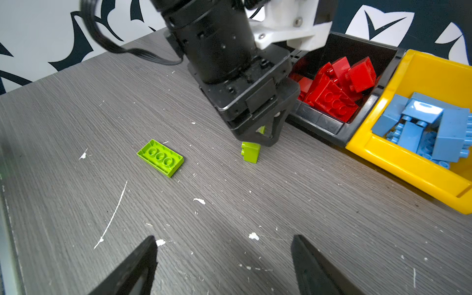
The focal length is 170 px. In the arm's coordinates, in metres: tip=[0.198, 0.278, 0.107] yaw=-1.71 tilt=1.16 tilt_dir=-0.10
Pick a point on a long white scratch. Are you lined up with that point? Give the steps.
Long white scratch: at (100, 240)
Spot straight below the gripper: (232, 265)
Error right in the image: about -0.150 m
Error up in the image: about 0.024 m
Image right, in the arm's axes = (cos(yaw), sin(yaw)) = (cos(-1.71), sin(-1.71)) = (-0.139, -0.990)
Image up, in the arm's axes = (-sin(yaw), cos(yaw)) = (0.990, -0.139)
Move = error right * image right + error up * image up = -0.150 * (-0.139, -0.990) + 0.024 * (0.990, -0.139) = (0.045, 0.145) m
Target = tip + move = (0.198, 0.278) + (0.045, 0.145) = (0.243, 0.423) m
Distance to move = sqrt(0.045^2 + 0.145^2) = 0.152 m
Lined up (within 0.02 m)? 0.152 >= 0.02, so no
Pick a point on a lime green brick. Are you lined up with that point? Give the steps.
Lime green brick: at (251, 149)
Spot straight below the gripper: (232, 265)
Error right in the image: about 0.032 m
Error up in the image: about 0.119 m
Image right, in the arm's axes = (cos(yaw), sin(yaw)) = (cos(-1.71), sin(-1.71)) = (-0.139, -0.990)
Image up, in the arm's axes = (-sin(yaw), cos(yaw)) = (0.990, -0.139)
Move = error right * image right + error up * image up = 0.032 * (-0.139, -0.990) + 0.119 * (0.990, -0.139) = (0.113, -0.048) m
Target = tip + move = (0.198, 0.278) + (0.113, -0.048) = (0.311, 0.230) m
Distance to move = sqrt(0.113^2 + (-0.048)^2) = 0.123 m
Lined up (within 0.02 m)? 0.123 >= 0.02, so no
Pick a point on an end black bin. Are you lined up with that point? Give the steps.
End black bin: at (315, 122)
Spot straight below the gripper: (232, 265)
Error right in the image: about 0.125 m
Error up in the image: about 0.153 m
Image right, in the arm's axes = (cos(yaw), sin(yaw)) = (cos(-1.71), sin(-1.71)) = (-0.139, -0.990)
Image up, in the arm's axes = (-sin(yaw), cos(yaw)) = (0.990, -0.139)
Move = error right * image right + error up * image up = 0.125 * (-0.139, -0.990) + 0.153 * (0.990, -0.139) = (0.134, -0.145) m
Target = tip + move = (0.198, 0.278) + (0.134, -0.145) = (0.332, 0.133) m
Distance to move = sqrt(0.134^2 + (-0.145)^2) = 0.197 m
Lined up (within 0.02 m)? 0.197 >= 0.02, so no
